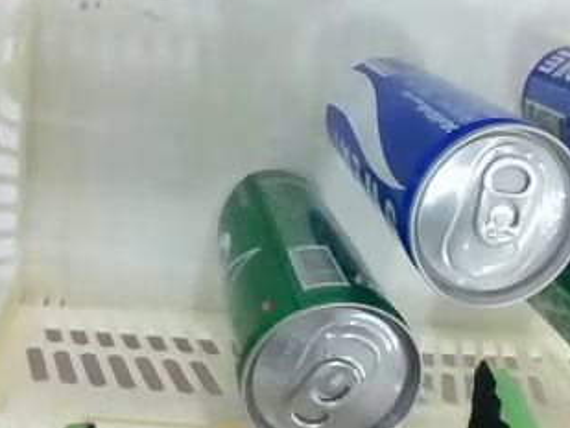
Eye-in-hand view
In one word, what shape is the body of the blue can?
Cylindrical
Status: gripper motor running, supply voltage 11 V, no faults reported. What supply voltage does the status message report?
The supply voltage is reported as 11 V.
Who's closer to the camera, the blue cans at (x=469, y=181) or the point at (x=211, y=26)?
blue cans at (x=469, y=181)
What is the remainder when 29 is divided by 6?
The remainder is 5
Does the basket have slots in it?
Yes, it does
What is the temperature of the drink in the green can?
Can't tell from the photo
